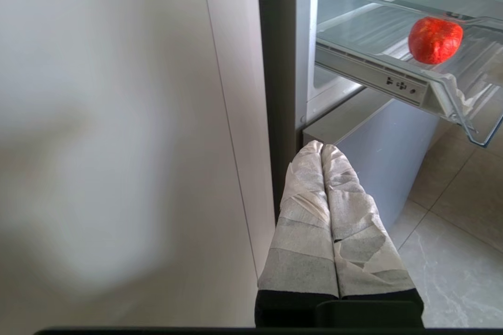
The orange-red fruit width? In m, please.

That'd be about 0.077 meters.

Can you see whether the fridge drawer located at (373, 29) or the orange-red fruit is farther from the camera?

The fridge drawer, it's more distant.

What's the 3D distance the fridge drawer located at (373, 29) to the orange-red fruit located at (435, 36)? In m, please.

Around 0.140 meters.

